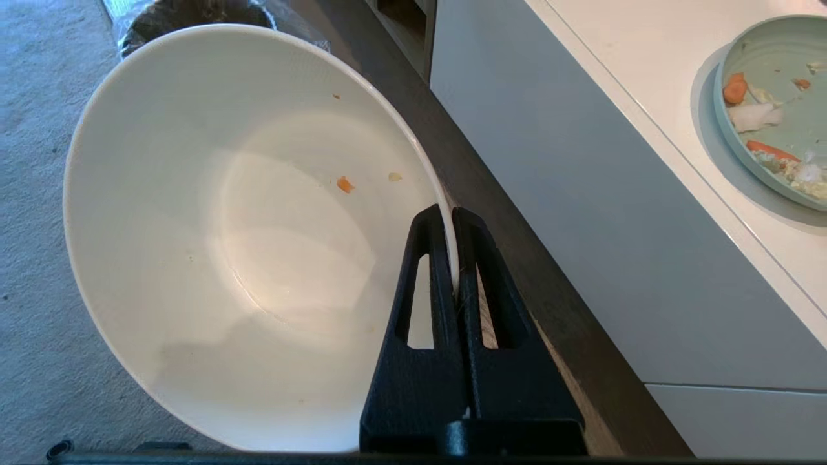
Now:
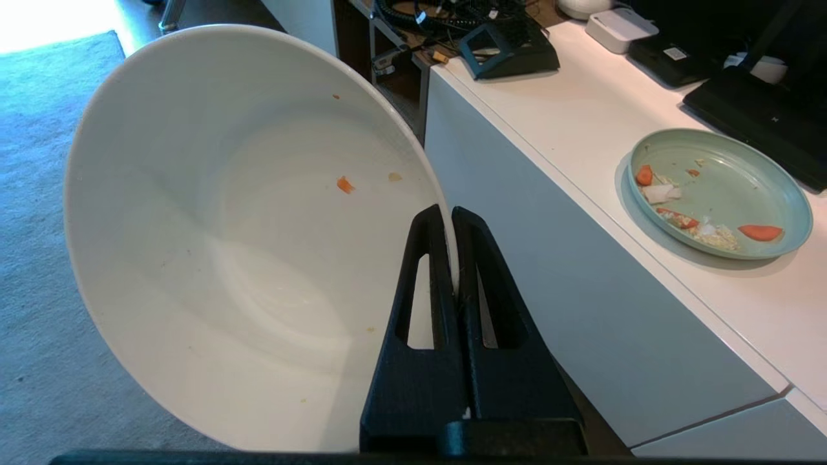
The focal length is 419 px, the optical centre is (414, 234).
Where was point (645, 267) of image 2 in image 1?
[719, 222]
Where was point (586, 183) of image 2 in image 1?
[654, 98]
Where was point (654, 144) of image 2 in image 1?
[756, 40]
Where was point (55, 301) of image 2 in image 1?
[25, 211]
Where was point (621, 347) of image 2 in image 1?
[659, 296]
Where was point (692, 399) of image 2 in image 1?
[738, 365]
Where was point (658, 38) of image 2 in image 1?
out of view
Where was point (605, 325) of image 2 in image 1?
[644, 271]
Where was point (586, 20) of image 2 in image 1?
out of view
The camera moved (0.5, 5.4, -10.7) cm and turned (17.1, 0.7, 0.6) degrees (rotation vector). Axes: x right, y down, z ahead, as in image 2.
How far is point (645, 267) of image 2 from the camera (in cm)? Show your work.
In image 1: (719, 222)
Lens distortion: small
Corrected for the turn = (719, 222) rotated by (-17.1, -0.7, -0.6) degrees = (722, 346)
Parallax in y = 346 - 267 = 79 px
Pixels from centre = 346 - 234 = 112 px
Depth = (focal length * move down - pixels from centre * move ahead) / parallax = (419 * 5.4 - 112 * (-10.7)) / 79 = (2262.6 - (-1198.4)) / 79 = 3461 / 79 = 43.8 cm
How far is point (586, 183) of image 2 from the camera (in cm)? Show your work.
In image 1: (654, 98)
Lens distortion: small
Corrected for the turn = (654, 98) rotated by (-17.1, -0.7, -0.6) degrees = (635, 226)
Parallax in x = 635 - 586 = 49 px
Pixels from centre = 635 - 414 = 221 px
Depth = (focal length * move right - pixels from centre * move ahead) / parallax = (419 * 0.5 - 221 * (-10.7)) / 49 = (209.5 - (-2364.7)) / 49 = 2574.2 / 49 = 52.5 cm
